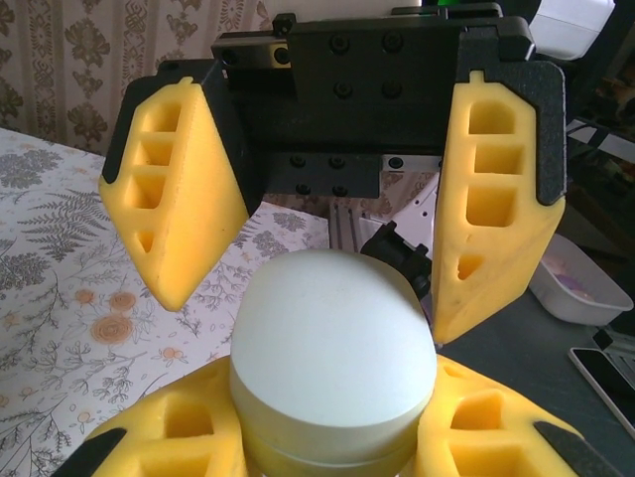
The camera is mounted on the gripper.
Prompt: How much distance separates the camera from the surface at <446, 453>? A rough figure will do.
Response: 2 inches.

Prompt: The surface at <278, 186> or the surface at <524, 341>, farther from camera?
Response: The surface at <524, 341>.

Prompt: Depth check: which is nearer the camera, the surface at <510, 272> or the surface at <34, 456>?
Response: The surface at <510, 272>.

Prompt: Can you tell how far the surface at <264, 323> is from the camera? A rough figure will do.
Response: 3 inches.

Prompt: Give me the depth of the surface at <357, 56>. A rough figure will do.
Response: 5 inches.

